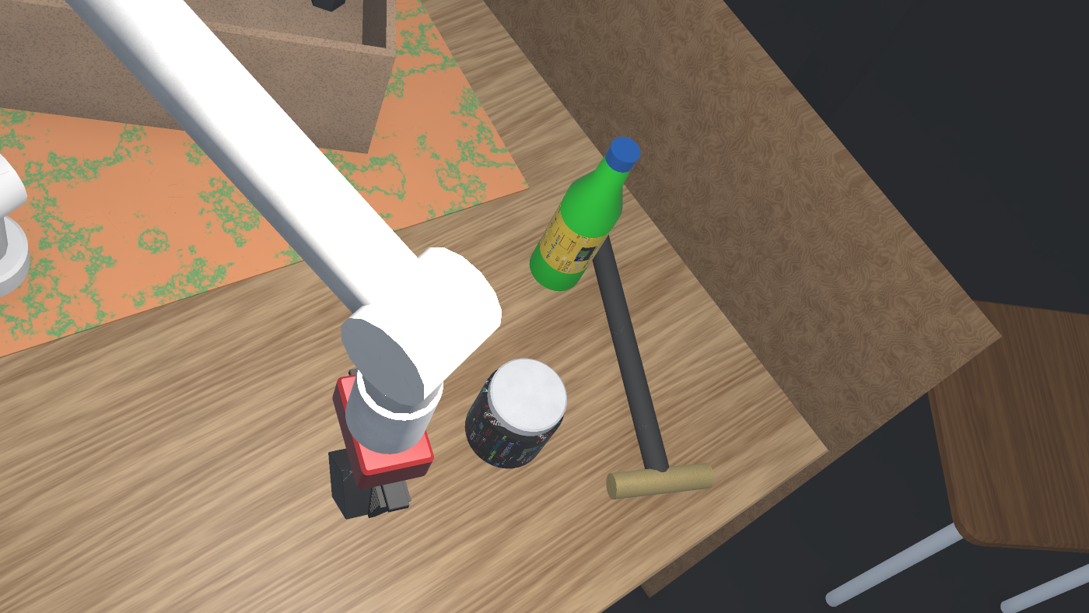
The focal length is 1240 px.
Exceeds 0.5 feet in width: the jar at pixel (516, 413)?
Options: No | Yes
No

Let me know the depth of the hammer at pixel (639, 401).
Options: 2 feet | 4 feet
4 feet

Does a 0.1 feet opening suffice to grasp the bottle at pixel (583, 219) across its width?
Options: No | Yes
No

